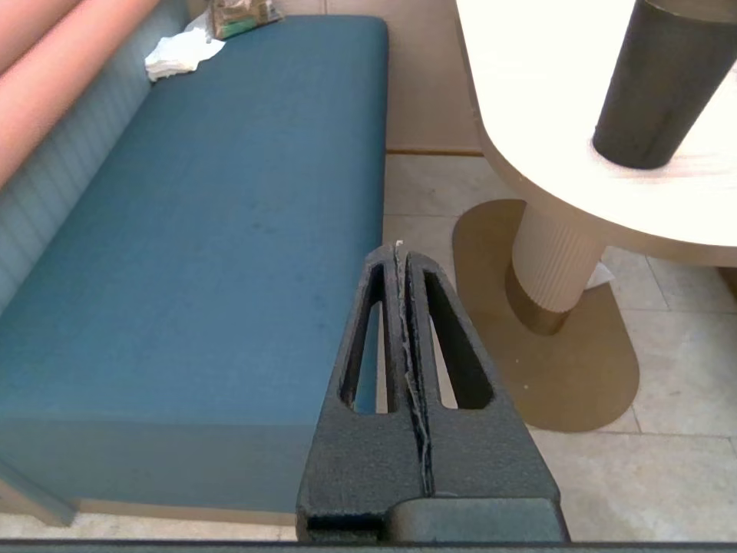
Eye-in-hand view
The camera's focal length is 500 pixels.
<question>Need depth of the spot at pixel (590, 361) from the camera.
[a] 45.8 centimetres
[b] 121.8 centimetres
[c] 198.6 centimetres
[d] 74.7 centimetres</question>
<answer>b</answer>
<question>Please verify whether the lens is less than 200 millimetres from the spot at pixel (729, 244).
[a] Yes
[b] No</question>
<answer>b</answer>
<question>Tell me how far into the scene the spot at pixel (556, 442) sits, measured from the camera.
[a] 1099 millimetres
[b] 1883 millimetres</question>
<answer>a</answer>
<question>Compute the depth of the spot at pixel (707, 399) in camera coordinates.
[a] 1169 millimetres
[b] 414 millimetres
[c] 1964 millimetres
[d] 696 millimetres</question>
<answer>a</answer>
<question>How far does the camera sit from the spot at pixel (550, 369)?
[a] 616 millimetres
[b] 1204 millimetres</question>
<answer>b</answer>
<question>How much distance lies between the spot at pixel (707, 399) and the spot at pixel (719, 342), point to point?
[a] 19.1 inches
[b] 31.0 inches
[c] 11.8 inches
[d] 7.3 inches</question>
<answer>d</answer>
